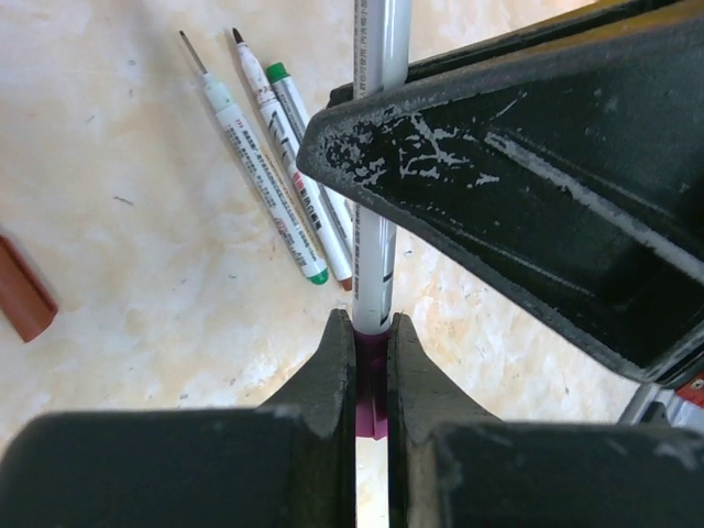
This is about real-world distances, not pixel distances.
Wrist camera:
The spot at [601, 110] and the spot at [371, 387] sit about 8.2 centimeters from each other.
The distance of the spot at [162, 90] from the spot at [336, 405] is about 17.3 centimeters.
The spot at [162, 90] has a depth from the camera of 20.2 centimeters.
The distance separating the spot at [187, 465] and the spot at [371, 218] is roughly 7.3 centimeters.
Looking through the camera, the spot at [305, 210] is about 24.1 centimeters away.
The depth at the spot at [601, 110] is 7.5 centimeters.
